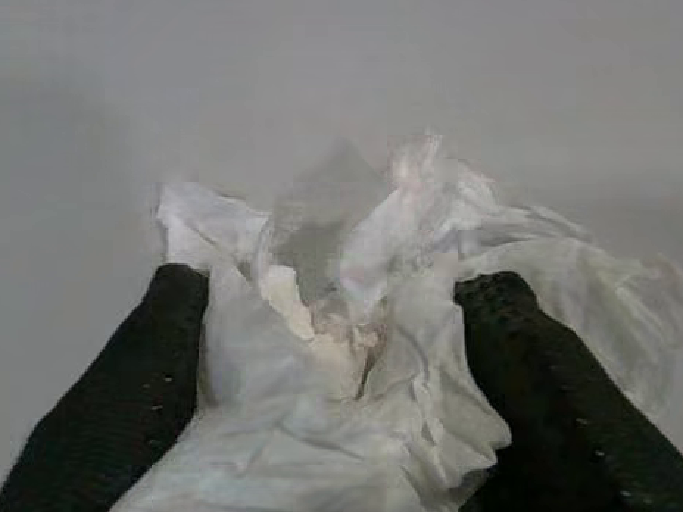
What is the distance between the camera and the crumpled white tissue at [352, 384]?
Answer: 8.6 centimeters
Give me the range from the camera to point [49, 484].
Answer: 5.5 centimeters
depth from camera for point [231, 367]
Answer: 7.3 centimeters
